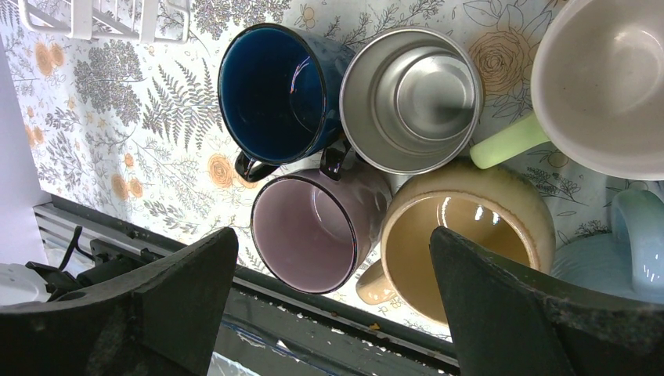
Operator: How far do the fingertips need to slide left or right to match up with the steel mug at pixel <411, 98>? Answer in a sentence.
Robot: In the left-right direction, the steel mug at pixel <411, 98> is displaced from the claw by 59 mm to the right.
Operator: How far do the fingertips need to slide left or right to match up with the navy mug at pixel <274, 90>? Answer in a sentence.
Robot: In the left-right direction, the navy mug at pixel <274, 90> is displaced from the claw by 50 mm to the left.
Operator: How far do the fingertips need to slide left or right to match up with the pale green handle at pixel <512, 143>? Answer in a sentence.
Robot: In the left-right direction, the pale green handle at pixel <512, 143> is displaced from the claw by 85 mm to the right.
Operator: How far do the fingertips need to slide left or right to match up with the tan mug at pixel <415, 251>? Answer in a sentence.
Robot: In the left-right direction, the tan mug at pixel <415, 251> is displaced from the claw by 55 mm to the right.
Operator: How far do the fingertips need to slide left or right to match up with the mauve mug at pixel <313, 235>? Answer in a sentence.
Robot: In the left-right direction, the mauve mug at pixel <313, 235> is displaced from the claw by 18 mm to the left.
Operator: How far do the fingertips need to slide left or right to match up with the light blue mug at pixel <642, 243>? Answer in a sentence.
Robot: In the left-right direction, the light blue mug at pixel <642, 243> is displaced from the claw by 146 mm to the right.
